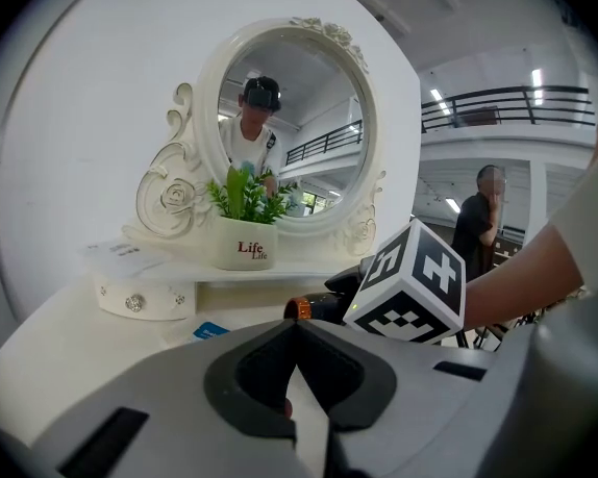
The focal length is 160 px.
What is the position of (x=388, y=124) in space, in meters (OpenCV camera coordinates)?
(0.331, -0.429, 0.465)

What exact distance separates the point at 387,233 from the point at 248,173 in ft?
1.891

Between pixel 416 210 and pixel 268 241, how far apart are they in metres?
6.566

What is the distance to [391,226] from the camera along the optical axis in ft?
1.988

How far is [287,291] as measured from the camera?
15.20 inches

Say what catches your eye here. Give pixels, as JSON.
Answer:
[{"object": "oval mirror", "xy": [287, 131]}]

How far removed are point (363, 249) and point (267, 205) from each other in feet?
1.285

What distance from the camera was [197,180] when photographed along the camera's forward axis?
10.32 inches

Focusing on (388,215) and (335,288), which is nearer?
(335,288)

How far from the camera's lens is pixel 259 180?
25.8 centimetres

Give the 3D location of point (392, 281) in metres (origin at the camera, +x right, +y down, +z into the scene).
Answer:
(0.057, 0.026, 0.086)

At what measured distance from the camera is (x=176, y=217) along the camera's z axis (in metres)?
0.252

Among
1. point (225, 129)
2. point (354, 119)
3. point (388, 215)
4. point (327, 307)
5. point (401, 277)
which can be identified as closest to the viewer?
point (401, 277)

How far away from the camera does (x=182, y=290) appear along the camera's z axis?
7.69 inches

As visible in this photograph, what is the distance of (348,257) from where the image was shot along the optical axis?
19.98 inches

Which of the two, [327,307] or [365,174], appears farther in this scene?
[365,174]

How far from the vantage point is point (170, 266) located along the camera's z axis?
0.186 meters

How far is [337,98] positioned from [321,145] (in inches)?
7.12
